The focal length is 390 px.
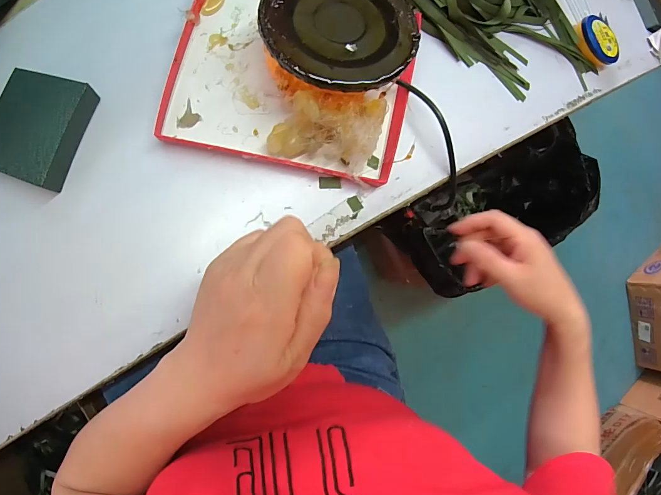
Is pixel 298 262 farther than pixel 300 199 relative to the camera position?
No

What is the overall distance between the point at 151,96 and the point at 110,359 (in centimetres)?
22.9

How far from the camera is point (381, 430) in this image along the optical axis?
0.249 m

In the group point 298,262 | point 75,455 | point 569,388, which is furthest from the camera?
point 569,388

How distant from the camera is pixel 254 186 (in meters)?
0.309

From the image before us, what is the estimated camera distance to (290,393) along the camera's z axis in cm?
33.5

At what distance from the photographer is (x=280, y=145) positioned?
29.1cm

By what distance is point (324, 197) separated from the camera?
0.319 meters

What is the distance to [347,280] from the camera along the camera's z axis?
0.489 meters

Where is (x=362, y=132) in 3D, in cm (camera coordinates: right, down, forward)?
(2.4, -8.7, 27.9)

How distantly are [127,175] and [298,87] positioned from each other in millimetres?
155

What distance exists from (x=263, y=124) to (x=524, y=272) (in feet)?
0.857

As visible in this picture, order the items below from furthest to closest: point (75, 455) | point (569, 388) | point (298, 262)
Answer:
point (569, 388), point (75, 455), point (298, 262)

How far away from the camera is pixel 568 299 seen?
0.307 m

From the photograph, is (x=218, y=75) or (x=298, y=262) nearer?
(x=298, y=262)

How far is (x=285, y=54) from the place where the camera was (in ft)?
0.767

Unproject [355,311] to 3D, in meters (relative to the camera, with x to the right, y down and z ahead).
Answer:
(0.031, 0.079, 0.471)

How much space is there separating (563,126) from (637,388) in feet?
4.490

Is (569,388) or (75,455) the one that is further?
(569,388)

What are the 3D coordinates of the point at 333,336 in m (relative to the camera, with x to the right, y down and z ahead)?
(0.004, 0.105, 0.445)

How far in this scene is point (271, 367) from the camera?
18.9 cm

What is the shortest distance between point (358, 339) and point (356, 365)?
1.35 inches

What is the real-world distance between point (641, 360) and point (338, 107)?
6.156 feet
